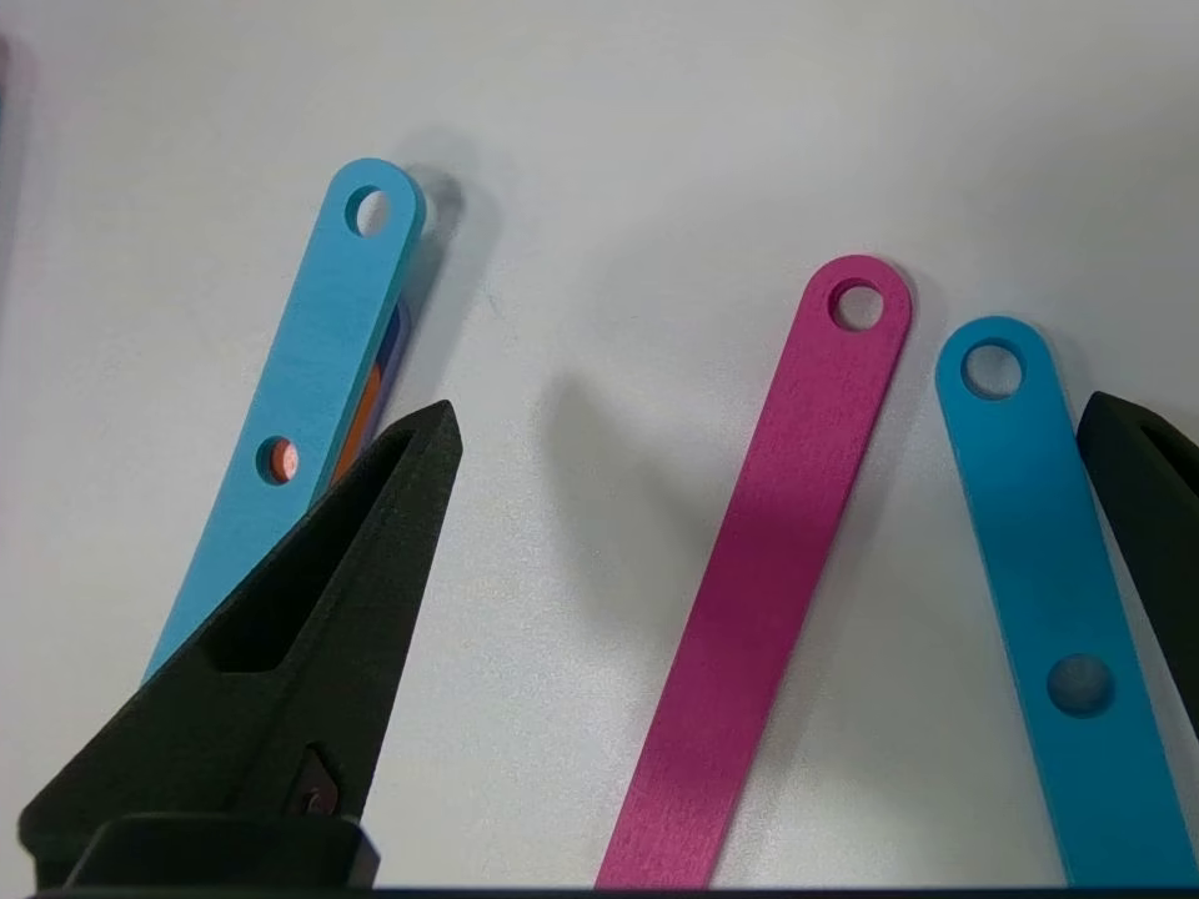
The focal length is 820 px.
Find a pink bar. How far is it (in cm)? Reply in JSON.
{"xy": [764, 576], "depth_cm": 13.7}
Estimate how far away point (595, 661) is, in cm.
14.9
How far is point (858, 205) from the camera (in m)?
0.142
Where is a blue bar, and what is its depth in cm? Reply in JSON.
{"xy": [1052, 588], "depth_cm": 12.6}
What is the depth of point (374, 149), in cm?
16.5
